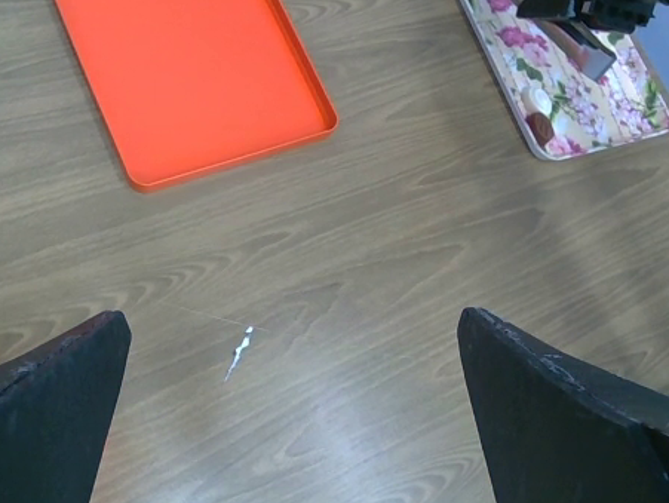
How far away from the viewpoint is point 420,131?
591 mm

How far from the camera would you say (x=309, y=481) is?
1.468 ft

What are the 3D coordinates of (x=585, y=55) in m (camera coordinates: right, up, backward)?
(0.237, 0.186, -0.564)

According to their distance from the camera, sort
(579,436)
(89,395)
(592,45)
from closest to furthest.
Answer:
(579,436) < (89,395) < (592,45)

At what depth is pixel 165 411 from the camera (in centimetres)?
42.6

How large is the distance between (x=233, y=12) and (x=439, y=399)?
410 mm

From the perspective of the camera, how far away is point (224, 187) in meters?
0.50

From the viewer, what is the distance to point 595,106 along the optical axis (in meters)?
0.69

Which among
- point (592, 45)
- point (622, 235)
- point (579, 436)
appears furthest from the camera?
point (622, 235)

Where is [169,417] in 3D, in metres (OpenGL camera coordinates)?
(-0.124, -0.125, -0.427)

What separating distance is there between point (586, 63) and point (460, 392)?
334 mm

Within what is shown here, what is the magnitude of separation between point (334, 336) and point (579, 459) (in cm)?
40.5

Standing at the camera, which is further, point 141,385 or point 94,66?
point 94,66

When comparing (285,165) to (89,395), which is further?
(285,165)

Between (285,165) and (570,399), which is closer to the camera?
(570,399)

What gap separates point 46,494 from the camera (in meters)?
0.10

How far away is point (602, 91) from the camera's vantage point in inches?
27.43

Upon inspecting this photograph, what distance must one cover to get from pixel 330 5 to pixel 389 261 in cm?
28.0

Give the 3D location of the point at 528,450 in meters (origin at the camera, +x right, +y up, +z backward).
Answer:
(0.036, -0.037, -0.109)

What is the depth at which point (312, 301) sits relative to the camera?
0.49m

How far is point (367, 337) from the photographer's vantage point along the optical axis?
0.50m

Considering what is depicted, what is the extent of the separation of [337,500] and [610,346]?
32.1 cm

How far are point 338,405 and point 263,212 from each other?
17.5 centimetres
